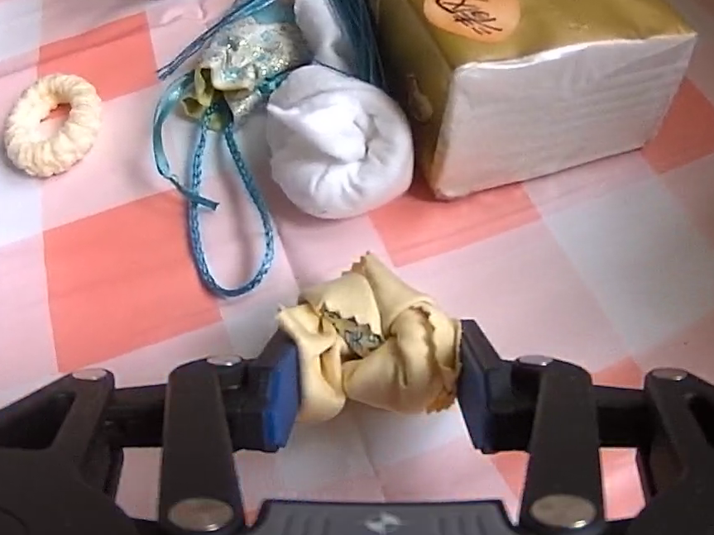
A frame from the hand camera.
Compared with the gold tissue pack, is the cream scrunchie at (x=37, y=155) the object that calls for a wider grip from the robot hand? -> no
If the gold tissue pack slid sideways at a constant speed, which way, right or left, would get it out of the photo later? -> left
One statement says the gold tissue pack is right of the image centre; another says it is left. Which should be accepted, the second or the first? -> the first
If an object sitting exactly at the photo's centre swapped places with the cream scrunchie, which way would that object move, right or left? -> left
